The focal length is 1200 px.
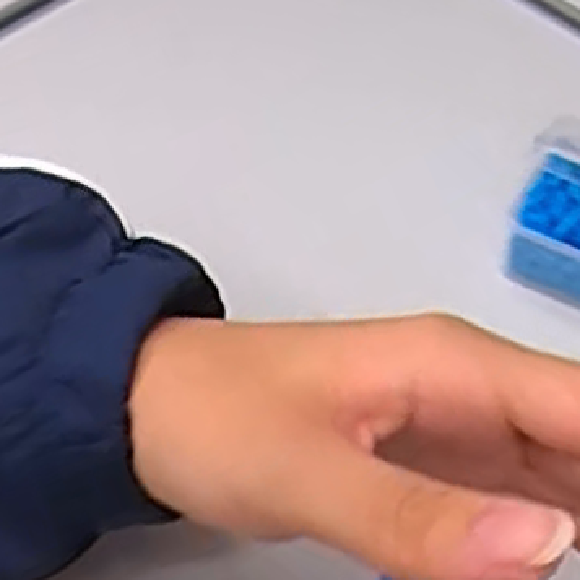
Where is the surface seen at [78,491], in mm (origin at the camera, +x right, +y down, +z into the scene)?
(-48, 45, 275)

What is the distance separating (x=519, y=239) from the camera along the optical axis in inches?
16.13

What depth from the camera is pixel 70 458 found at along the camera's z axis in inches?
10.51

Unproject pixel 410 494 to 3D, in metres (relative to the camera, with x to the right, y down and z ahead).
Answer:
(0.022, 0.038, 0.230)

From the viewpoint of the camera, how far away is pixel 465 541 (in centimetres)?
22.0

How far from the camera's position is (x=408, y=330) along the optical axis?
0.26m

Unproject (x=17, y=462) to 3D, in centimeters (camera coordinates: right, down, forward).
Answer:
(-6.1, 3.8, 27.3)

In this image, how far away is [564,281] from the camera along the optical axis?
40.7 centimetres

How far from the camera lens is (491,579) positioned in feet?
0.70

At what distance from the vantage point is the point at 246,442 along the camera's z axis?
24.9 cm

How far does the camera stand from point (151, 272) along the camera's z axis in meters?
0.30

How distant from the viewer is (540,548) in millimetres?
210

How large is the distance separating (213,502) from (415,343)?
5.4cm
